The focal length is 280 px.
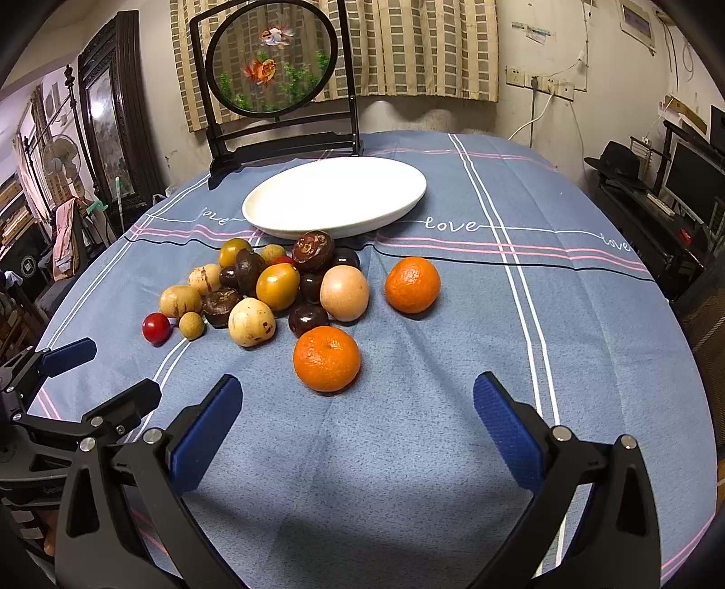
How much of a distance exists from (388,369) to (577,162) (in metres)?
1.408

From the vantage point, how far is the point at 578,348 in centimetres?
17.1

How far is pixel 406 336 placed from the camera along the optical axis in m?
0.200

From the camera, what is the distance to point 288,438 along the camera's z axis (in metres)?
0.156

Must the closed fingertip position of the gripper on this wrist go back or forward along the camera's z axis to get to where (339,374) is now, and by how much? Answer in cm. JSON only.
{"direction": "forward", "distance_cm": 4.0}

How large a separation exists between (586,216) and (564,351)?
0.281 m

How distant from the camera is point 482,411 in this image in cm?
9.8

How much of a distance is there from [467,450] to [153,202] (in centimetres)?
173.9

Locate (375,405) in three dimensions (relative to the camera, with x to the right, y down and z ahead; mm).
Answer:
(10, 70, 170)

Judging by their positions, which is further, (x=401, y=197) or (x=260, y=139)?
(x=260, y=139)

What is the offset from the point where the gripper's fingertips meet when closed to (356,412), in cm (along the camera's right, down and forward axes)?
(-0.3, 3.8, 3.8)

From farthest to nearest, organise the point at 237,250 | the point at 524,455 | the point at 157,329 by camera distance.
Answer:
the point at 237,250 > the point at 157,329 > the point at 524,455

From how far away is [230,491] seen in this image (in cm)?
12.8

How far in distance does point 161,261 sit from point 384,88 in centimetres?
104.8

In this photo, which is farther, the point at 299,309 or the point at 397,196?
the point at 397,196

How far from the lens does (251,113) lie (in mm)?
488

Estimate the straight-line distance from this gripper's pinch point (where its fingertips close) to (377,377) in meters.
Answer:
0.062

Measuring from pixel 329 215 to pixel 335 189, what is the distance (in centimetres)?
8.9

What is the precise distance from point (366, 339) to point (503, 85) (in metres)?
1.230

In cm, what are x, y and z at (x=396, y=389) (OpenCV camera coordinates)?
(2.4, 6.2, 17.6)

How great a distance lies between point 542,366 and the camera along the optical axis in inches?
6.69

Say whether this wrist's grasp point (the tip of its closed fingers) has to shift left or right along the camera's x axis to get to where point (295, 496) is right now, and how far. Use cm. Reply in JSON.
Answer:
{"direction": "left", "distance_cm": 3.8}

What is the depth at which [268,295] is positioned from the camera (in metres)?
0.222

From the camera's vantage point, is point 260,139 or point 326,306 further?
point 260,139

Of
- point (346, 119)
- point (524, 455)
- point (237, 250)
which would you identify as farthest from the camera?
point (346, 119)

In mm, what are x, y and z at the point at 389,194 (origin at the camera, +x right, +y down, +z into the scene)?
(44, -146, 379)

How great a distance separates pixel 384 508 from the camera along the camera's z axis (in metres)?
0.121
